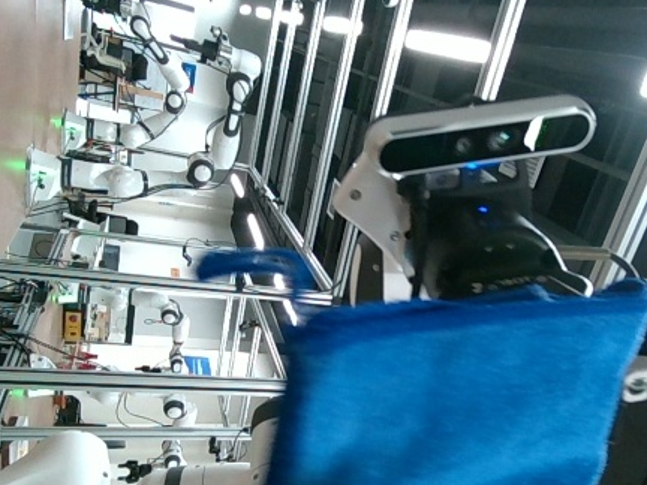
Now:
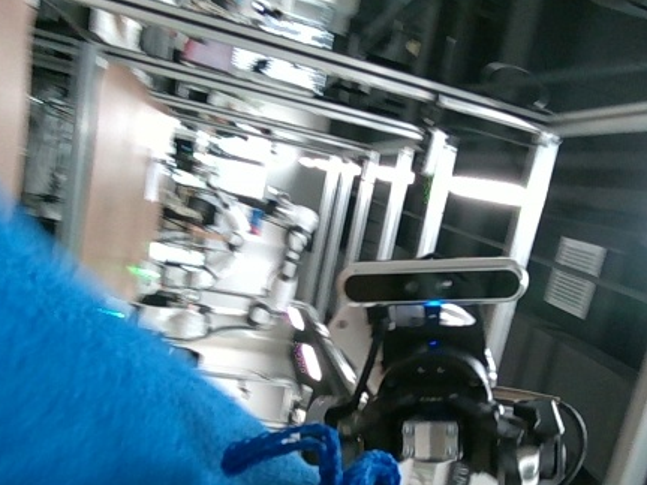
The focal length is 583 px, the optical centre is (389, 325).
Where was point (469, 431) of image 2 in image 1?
moved
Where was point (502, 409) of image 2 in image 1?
moved
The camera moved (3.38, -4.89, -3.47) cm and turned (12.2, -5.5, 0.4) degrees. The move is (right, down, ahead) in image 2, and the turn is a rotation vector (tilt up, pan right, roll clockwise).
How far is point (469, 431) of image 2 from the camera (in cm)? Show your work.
In image 1: it moved, so can't triangulate
Depth ≈ 29.4 cm
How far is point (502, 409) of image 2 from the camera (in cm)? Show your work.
In image 1: it moved, so can't triangulate
Depth ≈ 30.5 cm
